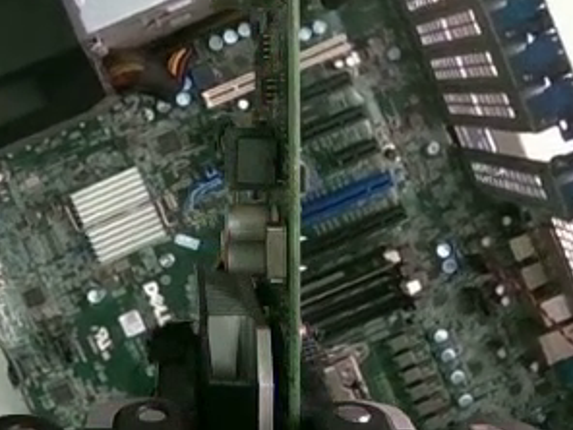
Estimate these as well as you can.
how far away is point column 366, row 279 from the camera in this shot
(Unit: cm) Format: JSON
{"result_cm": 44.6}
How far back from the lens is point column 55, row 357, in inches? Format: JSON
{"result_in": 17.1}
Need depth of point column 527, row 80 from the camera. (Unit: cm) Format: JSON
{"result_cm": 33.9}
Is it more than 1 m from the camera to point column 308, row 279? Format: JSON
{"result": false}
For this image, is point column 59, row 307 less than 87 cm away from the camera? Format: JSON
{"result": true}
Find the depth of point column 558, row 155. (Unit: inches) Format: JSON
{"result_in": 13.7}
